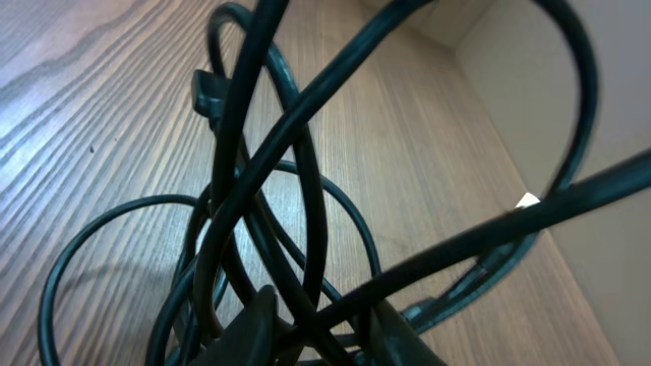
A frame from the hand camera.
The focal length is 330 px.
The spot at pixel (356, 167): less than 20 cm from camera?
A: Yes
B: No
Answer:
B
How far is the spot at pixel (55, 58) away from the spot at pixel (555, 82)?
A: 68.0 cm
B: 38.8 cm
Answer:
A
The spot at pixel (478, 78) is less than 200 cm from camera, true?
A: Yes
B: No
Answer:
A
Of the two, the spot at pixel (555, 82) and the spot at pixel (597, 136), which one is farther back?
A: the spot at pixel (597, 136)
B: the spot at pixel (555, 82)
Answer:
B
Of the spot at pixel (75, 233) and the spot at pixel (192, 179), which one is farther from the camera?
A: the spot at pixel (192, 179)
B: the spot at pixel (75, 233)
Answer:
A
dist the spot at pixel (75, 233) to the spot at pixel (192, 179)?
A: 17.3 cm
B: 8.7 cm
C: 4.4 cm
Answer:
B
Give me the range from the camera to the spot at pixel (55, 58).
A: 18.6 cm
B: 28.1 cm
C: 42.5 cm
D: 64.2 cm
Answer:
B
